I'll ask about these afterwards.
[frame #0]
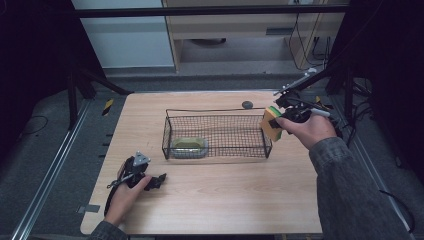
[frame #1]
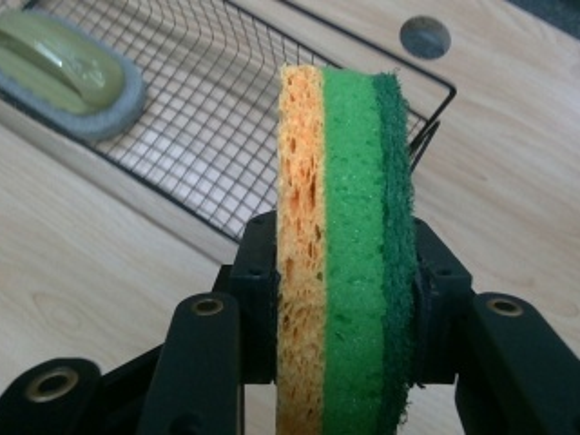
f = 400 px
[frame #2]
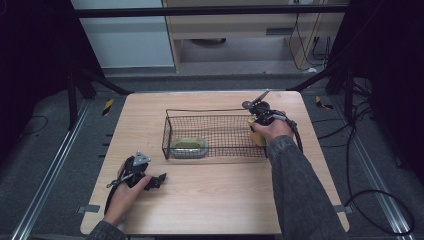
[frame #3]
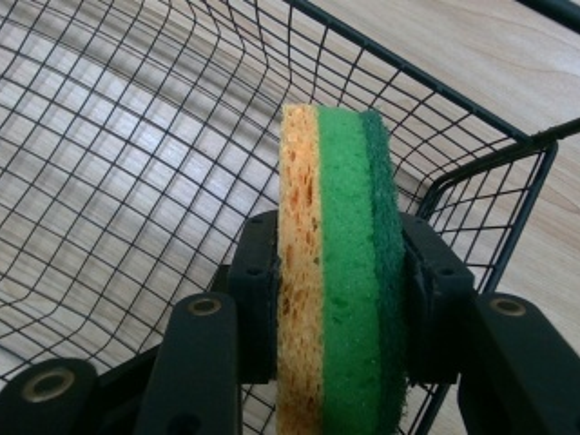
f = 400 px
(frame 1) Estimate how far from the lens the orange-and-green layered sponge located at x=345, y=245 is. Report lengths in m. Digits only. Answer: 0.073
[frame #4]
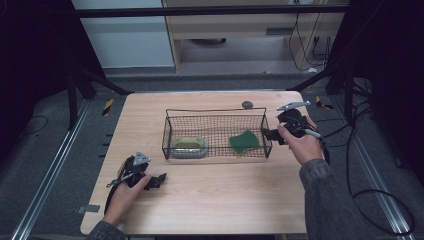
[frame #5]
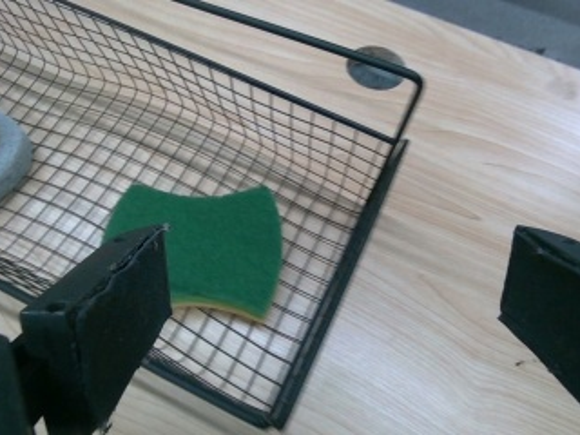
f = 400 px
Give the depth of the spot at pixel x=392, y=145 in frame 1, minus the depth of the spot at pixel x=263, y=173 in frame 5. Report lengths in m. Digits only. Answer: -0.194
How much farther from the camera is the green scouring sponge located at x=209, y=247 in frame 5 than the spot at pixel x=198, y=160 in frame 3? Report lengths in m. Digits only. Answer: 0.035
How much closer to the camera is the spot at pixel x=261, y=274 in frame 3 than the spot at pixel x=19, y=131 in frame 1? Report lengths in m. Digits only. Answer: 0.263
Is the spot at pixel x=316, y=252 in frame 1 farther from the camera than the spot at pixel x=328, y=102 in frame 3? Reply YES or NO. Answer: NO
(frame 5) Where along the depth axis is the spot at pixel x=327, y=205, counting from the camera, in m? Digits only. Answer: 0.263
